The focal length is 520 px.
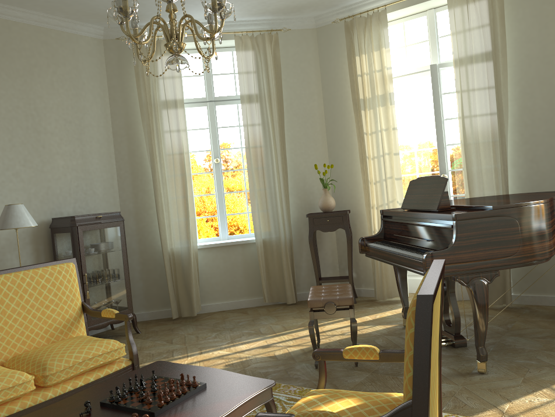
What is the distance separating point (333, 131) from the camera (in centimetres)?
667

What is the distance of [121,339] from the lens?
5627 mm

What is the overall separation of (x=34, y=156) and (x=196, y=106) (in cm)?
215

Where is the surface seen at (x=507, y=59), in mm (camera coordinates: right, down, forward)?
(2391, -1549, 5392)

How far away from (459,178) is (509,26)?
1658 mm

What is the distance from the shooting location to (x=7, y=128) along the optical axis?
5.29 meters

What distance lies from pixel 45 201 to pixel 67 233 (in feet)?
1.76

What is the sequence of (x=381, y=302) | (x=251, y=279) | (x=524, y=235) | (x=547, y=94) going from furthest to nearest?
(x=251, y=279) → (x=381, y=302) → (x=547, y=94) → (x=524, y=235)

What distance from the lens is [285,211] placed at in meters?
6.52

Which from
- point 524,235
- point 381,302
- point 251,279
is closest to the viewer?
point 524,235

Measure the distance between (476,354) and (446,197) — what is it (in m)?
1.26

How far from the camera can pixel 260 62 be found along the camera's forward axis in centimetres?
641

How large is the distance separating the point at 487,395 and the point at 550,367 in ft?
2.32

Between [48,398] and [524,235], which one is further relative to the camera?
[524,235]

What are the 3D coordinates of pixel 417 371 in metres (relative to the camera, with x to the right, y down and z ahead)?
(0.41, 0.48, 1.53)

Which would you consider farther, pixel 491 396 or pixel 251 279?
pixel 251 279

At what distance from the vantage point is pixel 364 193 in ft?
20.6

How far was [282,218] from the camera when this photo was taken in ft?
21.2

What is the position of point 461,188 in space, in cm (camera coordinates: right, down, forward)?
(208, -23, 588)

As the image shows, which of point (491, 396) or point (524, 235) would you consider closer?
point (491, 396)

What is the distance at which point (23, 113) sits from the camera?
5.43 meters

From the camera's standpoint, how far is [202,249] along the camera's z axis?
6.52 metres

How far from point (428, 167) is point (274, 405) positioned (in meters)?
4.42
